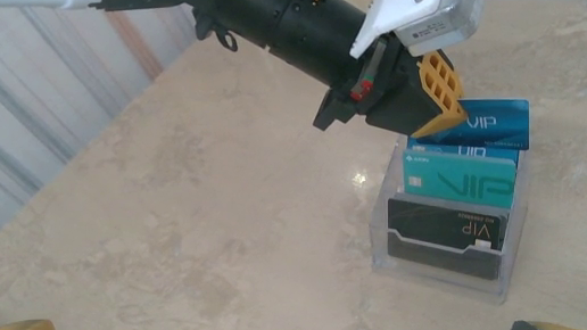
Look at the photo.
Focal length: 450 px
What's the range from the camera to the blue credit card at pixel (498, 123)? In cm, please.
34.3
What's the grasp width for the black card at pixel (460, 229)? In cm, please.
2.9
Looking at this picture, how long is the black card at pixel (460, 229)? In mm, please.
86
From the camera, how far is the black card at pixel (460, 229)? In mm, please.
340
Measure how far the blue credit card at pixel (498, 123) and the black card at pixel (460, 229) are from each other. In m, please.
0.087
